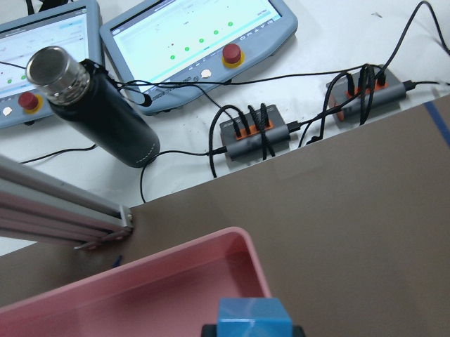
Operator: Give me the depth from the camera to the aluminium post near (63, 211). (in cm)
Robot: Close to 26.3 centimeters.
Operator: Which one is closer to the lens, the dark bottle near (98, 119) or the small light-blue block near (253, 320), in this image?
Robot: The small light-blue block is closer to the camera.
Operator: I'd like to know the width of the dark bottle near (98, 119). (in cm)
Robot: 7.0 centimeters, roughly.
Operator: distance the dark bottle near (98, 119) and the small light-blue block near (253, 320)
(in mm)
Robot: About 312 millimeters apart.
